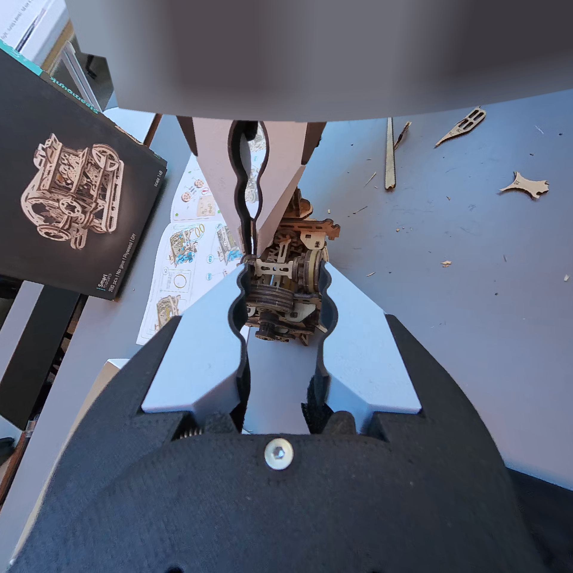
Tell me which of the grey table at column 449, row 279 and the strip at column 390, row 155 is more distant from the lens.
the strip
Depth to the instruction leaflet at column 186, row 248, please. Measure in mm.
282 mm
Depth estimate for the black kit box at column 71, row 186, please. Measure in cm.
25.4 cm
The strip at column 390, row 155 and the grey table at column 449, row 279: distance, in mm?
129 mm
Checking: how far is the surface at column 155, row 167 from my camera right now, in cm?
31.6 cm
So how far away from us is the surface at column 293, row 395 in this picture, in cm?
20.1 cm
